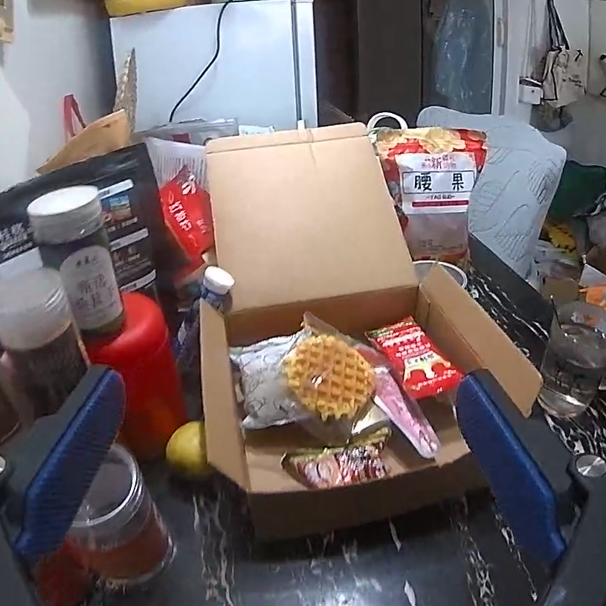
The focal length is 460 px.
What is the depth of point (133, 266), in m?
0.467
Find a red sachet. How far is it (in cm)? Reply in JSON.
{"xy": [426, 372], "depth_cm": 43.0}
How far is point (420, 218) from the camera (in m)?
0.641
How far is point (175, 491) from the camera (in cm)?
38.2
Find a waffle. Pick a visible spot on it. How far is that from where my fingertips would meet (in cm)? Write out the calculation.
Where the fingertips would meet: pixel (284, 362), depth ≈ 13.1 cm
Waffle: pixel (331, 379), depth ≈ 40.8 cm
Forward = object depth - fingertip depth = 40.8 - 13.1 = 27.7 cm
Right of the fingertips ≈ 4.2 cm
Down from the fingertips ≈ 9.1 cm
Distance = sqrt(forward^2 + right^2 + down^2) = sqrt(27.7^2 + 4.2^2 + 9.1^2) = 29.5 cm
